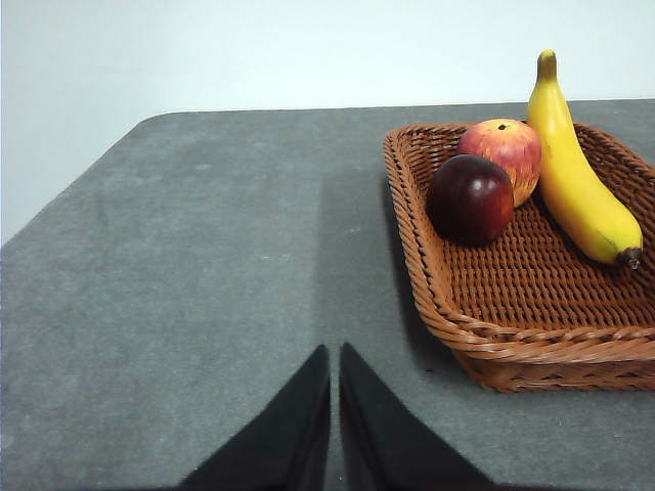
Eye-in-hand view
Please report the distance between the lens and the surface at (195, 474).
2.8 inches
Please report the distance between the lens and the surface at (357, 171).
19.8 inches
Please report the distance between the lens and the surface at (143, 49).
26.4 inches
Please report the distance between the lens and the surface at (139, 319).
12.2 inches
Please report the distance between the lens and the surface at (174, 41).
26.2 inches
